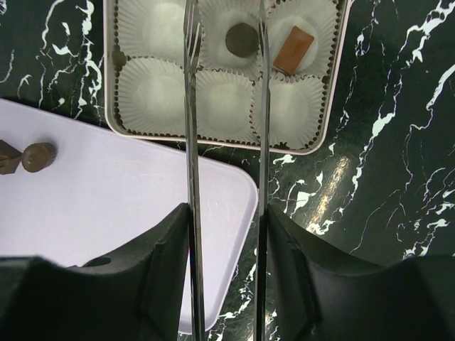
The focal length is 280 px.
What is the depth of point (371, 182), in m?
0.30
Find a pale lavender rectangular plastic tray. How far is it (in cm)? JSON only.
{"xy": [109, 186], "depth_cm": 29.9}
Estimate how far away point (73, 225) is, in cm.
31.3
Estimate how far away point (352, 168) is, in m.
0.29
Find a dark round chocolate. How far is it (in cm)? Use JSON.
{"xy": [242, 38], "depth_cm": 24.1}
